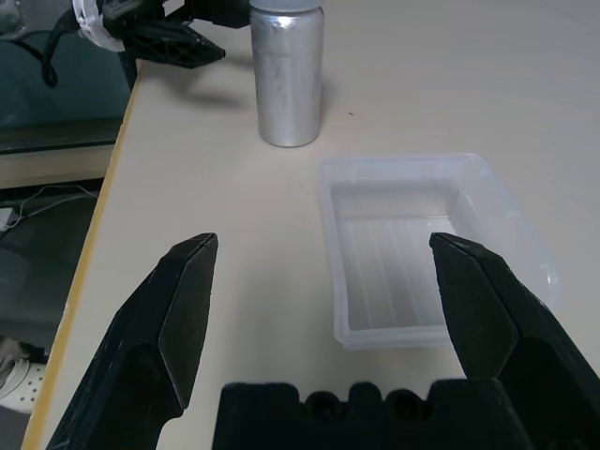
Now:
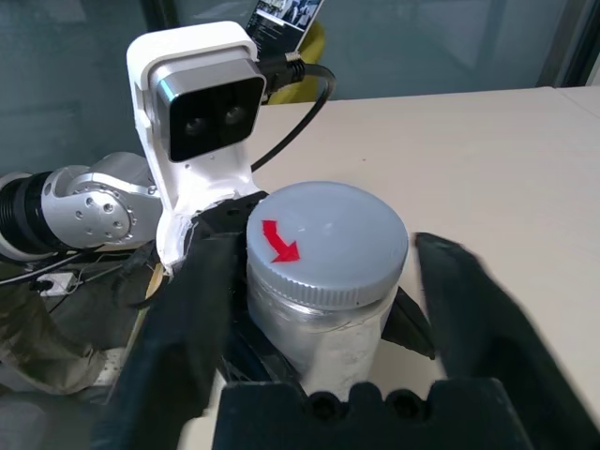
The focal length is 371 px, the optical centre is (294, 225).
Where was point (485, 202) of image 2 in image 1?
[428, 58]
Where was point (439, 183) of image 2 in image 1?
[387, 47]
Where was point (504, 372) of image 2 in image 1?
on the gripper
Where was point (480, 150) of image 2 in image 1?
[423, 25]
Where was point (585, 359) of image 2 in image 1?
[507, 143]
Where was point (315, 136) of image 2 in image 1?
hidden
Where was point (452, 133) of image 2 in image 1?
[398, 14]
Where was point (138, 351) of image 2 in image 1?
on the gripper
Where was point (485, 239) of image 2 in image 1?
[428, 80]
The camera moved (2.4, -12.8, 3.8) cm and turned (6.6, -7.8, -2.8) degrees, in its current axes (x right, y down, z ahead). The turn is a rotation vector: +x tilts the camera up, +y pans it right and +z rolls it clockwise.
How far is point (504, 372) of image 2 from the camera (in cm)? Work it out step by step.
In image 1: it moves with the camera, so can't triangulate
Depth ≈ 7.8 cm
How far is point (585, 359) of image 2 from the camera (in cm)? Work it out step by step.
In image 1: (507, 143)
Lens distortion: small
With the camera's turn undone = (507, 143) rotated by (-6.6, 7.8, 2.8) degrees = (579, 194)
Parallax in y = 194 − 359 = -165 px
Pixels from centre = 194 − 225 = -31 px
Depth = (focal length × move down − pixels from centre × move ahead) / parallax = (371 × (-12.8) − (-31) × 3.8) / (-165) = (-4748.8 − (-117.8)) / (-165) = -4631 / (-165) = 28.1 cm
